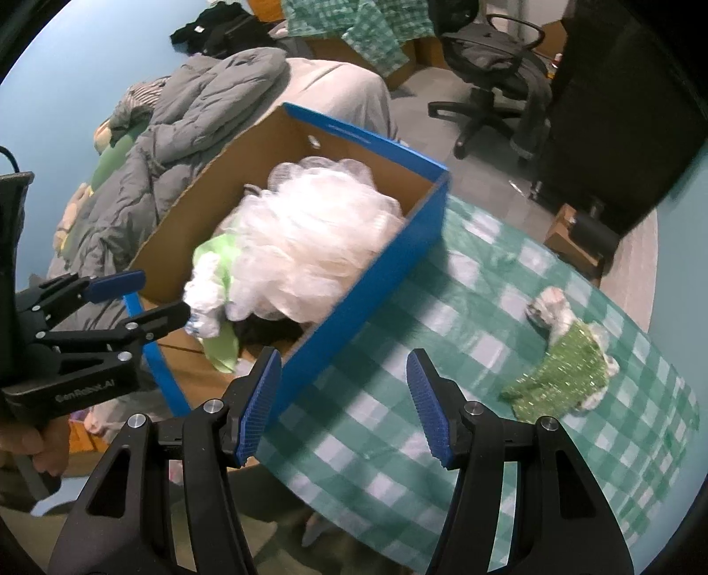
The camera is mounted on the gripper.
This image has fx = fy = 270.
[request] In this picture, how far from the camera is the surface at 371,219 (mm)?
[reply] I'd estimate 187 millimeters.
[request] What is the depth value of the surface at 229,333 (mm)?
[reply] Close to 288 millimeters.
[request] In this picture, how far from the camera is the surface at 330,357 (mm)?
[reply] I'd say 266 millimeters.
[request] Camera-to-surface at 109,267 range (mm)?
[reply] The camera is 592 millimeters from the surface at 109,267.
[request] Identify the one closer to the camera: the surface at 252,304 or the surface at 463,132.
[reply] The surface at 252,304.
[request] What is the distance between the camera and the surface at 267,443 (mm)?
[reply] Roughly 268 millimeters from the viewpoint.
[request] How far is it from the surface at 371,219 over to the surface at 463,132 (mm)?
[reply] Just about 1225 millimeters.
